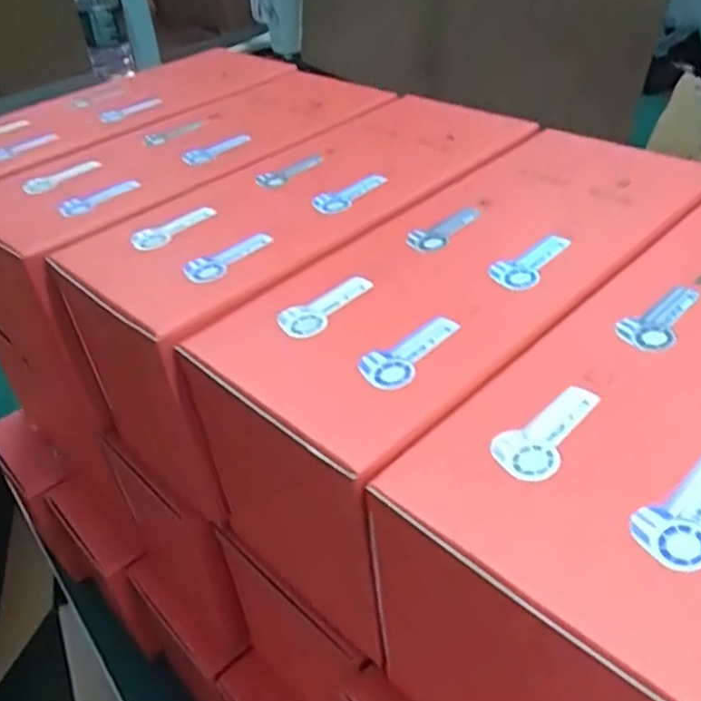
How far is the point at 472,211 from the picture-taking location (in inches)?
9.17

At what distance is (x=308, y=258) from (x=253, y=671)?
0.611 feet

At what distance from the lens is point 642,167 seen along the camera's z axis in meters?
0.240

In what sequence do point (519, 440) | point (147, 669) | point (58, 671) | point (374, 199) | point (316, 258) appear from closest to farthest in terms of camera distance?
point (519, 440) → point (316, 258) → point (374, 199) → point (147, 669) → point (58, 671)

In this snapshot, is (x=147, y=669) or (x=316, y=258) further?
(x=147, y=669)

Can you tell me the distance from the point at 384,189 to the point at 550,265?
0.071 meters

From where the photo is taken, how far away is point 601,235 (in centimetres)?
21.3

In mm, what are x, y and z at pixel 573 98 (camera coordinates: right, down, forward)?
(269, -303, 820)

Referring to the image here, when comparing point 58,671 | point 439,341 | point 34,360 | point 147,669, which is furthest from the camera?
point 58,671

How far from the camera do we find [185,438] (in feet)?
0.757

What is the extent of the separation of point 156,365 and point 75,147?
0.147 m

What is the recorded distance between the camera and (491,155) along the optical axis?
0.265 meters

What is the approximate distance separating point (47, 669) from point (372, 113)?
3.788 ft

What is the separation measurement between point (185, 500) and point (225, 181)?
0.406ft

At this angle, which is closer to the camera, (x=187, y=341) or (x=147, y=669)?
(x=187, y=341)

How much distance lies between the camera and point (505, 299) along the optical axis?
0.639 ft

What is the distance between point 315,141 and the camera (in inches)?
11.43

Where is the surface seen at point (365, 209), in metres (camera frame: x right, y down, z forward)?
(0.005, -0.050, 0.240)

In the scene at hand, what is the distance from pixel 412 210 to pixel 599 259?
0.068m

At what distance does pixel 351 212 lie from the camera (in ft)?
0.778

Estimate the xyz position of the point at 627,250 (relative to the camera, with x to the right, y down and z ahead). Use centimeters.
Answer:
(8.4, -3.0, 20.7)

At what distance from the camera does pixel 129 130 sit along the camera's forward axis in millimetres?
321
